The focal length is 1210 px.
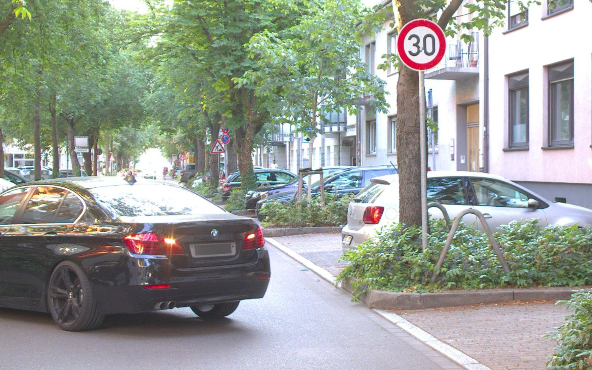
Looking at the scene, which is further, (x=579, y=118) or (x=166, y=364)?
(x=579, y=118)

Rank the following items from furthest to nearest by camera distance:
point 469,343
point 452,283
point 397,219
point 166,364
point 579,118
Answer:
point 579,118
point 397,219
point 452,283
point 469,343
point 166,364

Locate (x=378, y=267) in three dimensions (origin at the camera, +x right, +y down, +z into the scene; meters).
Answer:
(0.97, 0.96, 14.15)

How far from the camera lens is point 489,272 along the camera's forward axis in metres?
13.9

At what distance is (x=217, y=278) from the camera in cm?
1098

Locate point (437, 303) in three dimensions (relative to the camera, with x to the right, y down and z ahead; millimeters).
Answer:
(1526, 1267, 13013)

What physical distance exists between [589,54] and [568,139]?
10.1ft

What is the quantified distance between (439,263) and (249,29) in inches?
975

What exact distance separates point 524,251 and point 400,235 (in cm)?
145

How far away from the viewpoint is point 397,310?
13.1m

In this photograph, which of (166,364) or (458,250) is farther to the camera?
(458,250)

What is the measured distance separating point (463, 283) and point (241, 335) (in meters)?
3.32

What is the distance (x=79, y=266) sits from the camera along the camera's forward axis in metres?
11.2

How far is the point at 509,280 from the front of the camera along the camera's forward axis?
1356 centimetres

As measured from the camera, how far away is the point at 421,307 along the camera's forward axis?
13.0 meters

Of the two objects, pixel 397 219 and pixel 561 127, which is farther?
pixel 561 127

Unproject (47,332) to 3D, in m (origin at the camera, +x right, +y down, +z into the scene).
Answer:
(-2.33, 1.37, 11.31)

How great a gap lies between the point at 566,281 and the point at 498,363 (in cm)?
444

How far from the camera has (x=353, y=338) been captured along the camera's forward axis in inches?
439

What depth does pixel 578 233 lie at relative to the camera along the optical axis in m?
15.7

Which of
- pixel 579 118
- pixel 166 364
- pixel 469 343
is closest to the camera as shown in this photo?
pixel 166 364

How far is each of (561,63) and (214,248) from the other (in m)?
18.1

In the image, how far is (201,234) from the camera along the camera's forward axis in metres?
11.0
